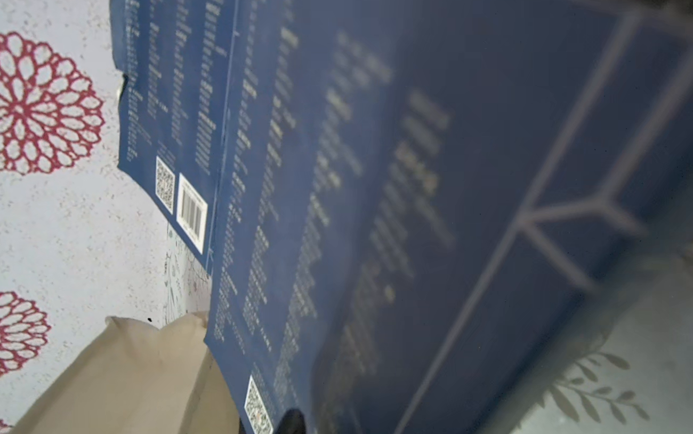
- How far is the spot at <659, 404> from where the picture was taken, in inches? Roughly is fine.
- 4 in
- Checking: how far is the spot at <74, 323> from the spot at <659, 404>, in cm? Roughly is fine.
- 82 cm
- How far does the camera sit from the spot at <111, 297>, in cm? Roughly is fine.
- 67 cm
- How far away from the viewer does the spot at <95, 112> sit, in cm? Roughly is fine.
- 50 cm
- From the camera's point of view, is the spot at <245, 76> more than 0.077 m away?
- Yes
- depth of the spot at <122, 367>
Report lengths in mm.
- 322 mm
